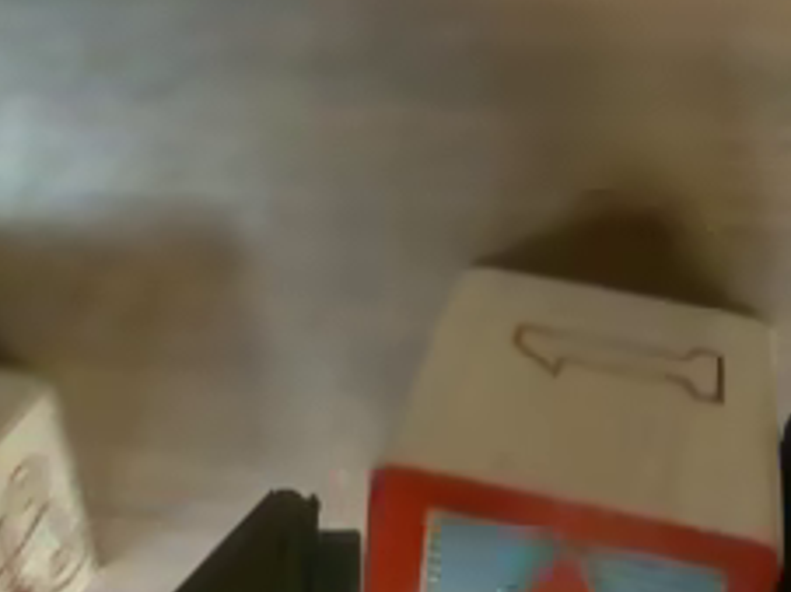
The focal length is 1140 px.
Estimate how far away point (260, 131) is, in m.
0.11
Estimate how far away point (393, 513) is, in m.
0.08
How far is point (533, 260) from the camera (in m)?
0.11
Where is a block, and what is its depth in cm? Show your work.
Position in the image: (579, 502)
Endpoints: (373, 498), (779, 572)
Apparent size = √((779 − 373)² + (572 − 498)²) = 413 px
Real size ≈ 2.9 cm
Distance from the camera = focal length × real size / apparent size = 1140 × 2.9 / 413 = 8.0 cm
